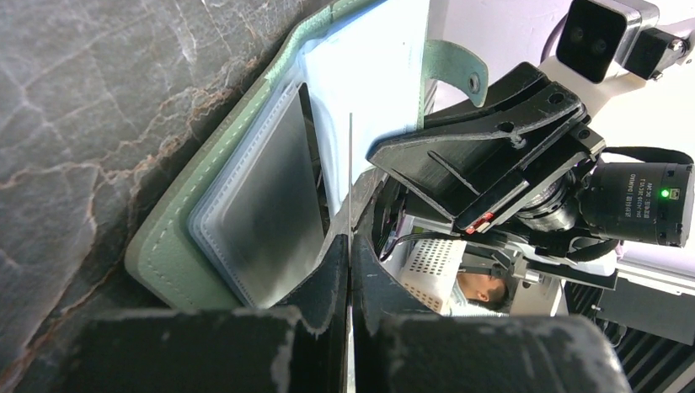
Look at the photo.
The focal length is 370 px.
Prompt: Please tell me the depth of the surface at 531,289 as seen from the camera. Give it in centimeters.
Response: Around 100.9 cm.

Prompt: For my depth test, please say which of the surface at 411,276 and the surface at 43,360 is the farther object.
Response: I think the surface at 411,276.

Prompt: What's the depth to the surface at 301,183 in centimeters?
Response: Roughly 13.2 cm from the viewpoint.

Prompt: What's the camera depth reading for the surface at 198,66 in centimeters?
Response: Somewhere near 8.1 cm.

